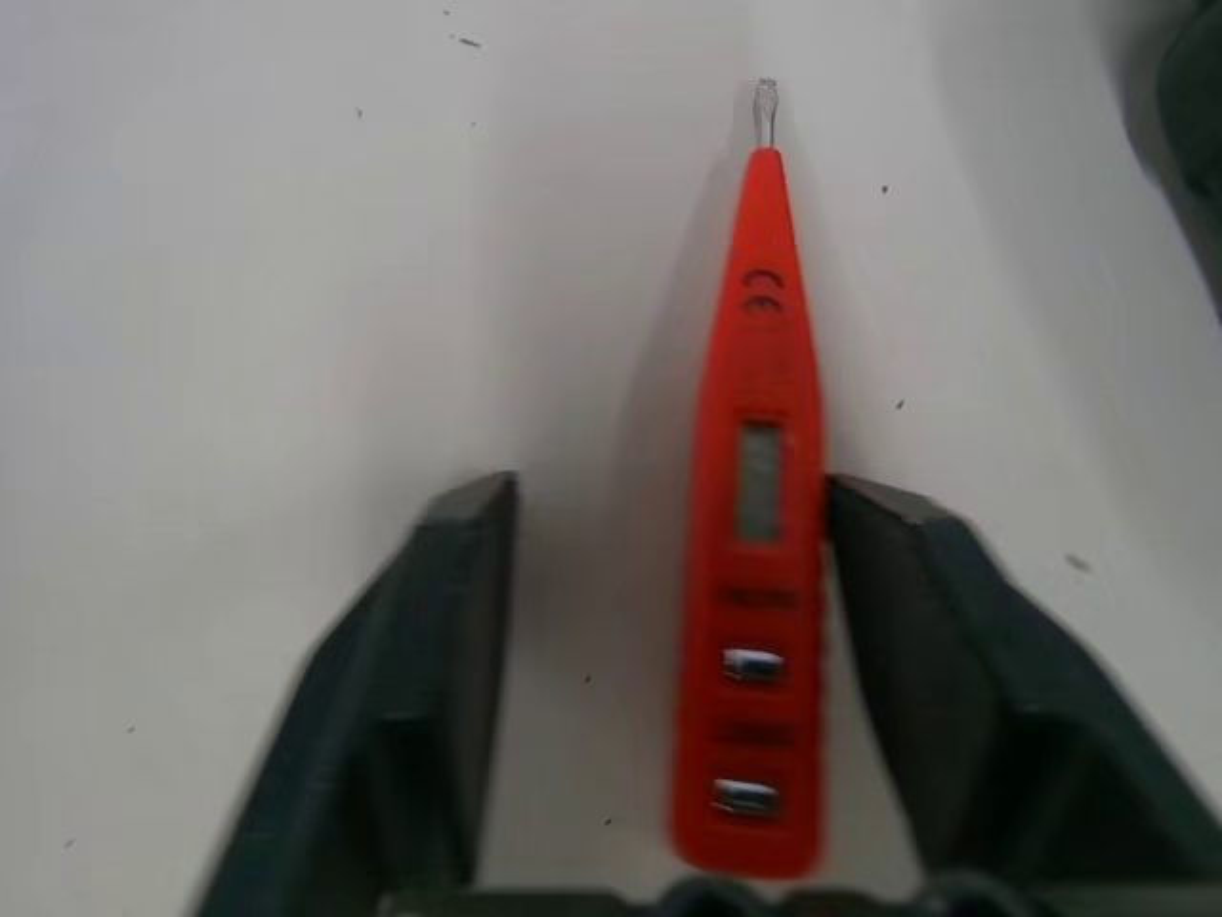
length the slim orange screwdriver please
Use centimeters. Round it.
Answer:
9 centimeters
Along the viewing direction, how far away is the slim orange screwdriver? Use centimeters. Round it.
Answer:
9 centimeters
